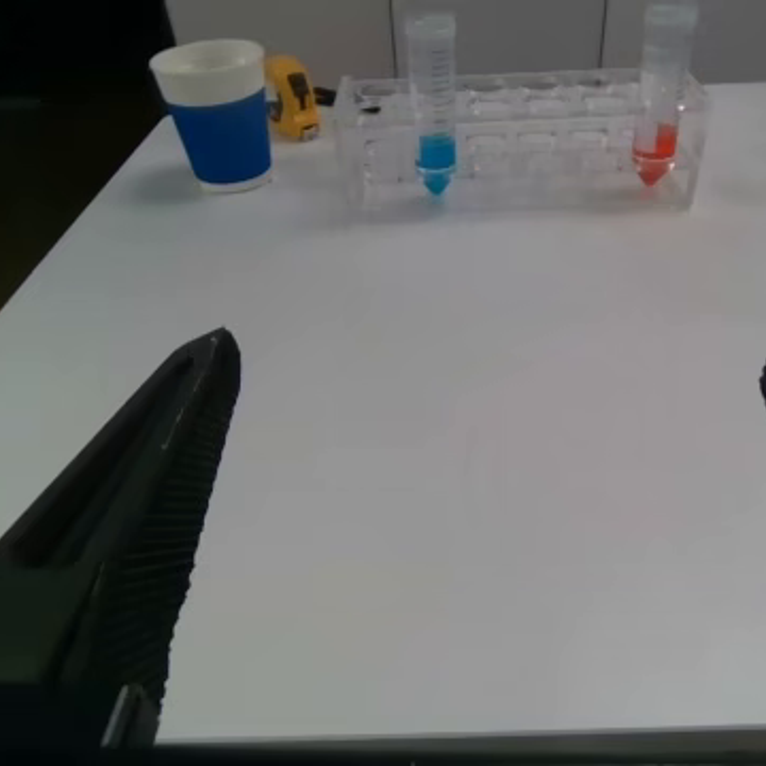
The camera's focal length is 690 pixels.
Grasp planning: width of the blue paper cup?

~6.1 cm

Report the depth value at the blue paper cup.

~45.2 cm

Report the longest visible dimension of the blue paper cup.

~10.6 cm

